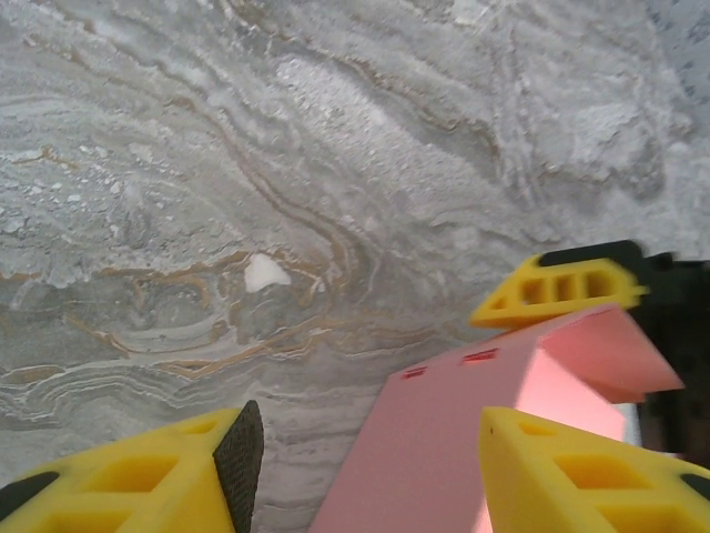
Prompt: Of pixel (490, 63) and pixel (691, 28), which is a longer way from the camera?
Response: Pixel (691, 28)

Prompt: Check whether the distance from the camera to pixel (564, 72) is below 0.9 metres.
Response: Yes

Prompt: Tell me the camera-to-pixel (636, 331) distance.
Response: Around 0.147 metres

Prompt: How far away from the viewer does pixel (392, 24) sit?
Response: Around 0.299 metres

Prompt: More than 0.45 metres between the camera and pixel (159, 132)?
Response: No

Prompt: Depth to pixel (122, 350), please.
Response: Around 0.167 metres

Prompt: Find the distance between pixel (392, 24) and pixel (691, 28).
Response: Around 0.502 metres

